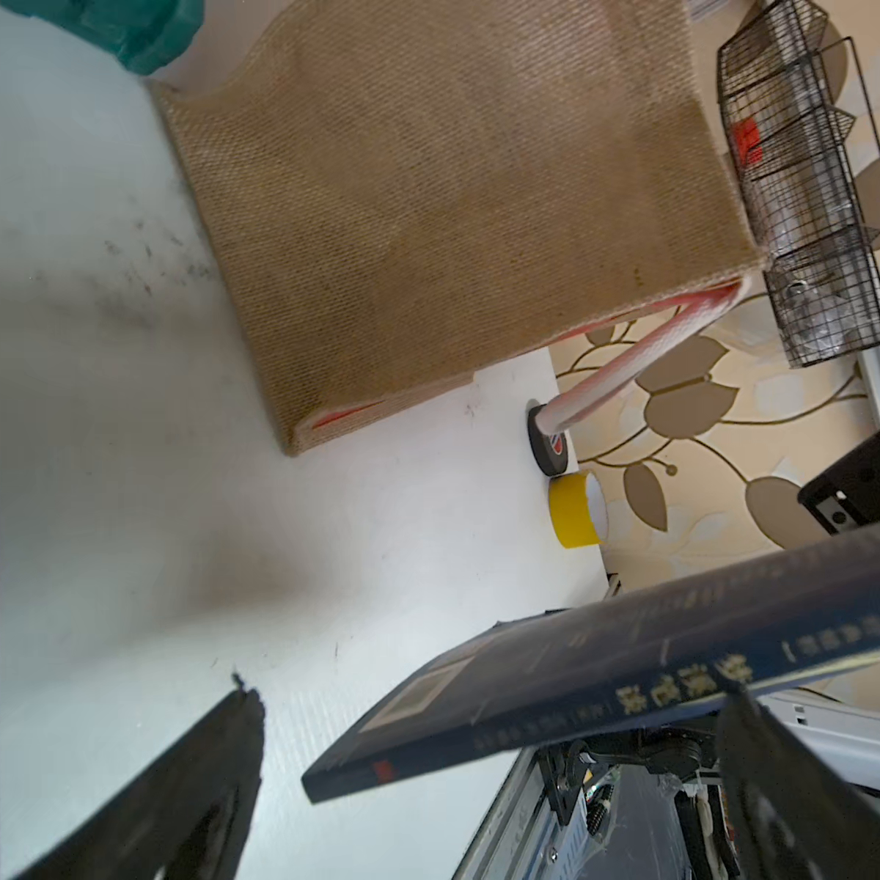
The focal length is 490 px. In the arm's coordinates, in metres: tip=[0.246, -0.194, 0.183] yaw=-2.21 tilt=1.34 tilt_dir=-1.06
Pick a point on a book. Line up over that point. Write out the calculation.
Book: at (704, 648)
Spot straight below the gripper: (54, 760)
Error right in the image ≈ 0.015 m
Error up in the image ≈ 0.010 m
Image right, in the arm's axes = (cos(yaw), sin(yaw)) = (cos(-2.21), sin(-2.21)) = (-0.597, -0.803)
Image up, in the arm's axes = (-sin(yaw), cos(yaw)) = (0.803, -0.597)
Move = error right * image right + error up * image up = 0.015 * (-0.597, -0.803) + 0.010 * (0.803, -0.597) = (-0.001, -0.018) m
Target = tip + move = (0.246, -0.194) + (-0.001, -0.018) = (0.245, -0.212) m
Distance to move = sqrt((-0.001)^2 + (-0.018)^2) = 0.018 m
Lined up before the move (within 0.02 m)? 0.018 < 0.02, so yes
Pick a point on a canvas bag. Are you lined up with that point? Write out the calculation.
Canvas bag: at (460, 229)
Spot straight below the gripper: (54, 760)
Error right in the image ≈ 0.021 m
Error up in the image ≈ 0.205 m
Image right, in the arm's axes = (cos(yaw), sin(yaw)) = (cos(-2.21), sin(-2.21)) = (-0.597, -0.803)
Image up, in the arm's axes = (-sin(yaw), cos(yaw)) = (0.803, -0.597)
Move = error right * image right + error up * image up = 0.021 * (-0.597, -0.803) + 0.205 * (0.803, -0.597) = (0.152, -0.139) m
Target = tip + move = (0.246, -0.194) + (0.152, -0.139) = (0.398, -0.333) m
Distance to move = sqrt(0.152^2 + (-0.139)^2) = 0.206 m
Lined up (within 0.02 m)? 0.206 >= 0.02, so no
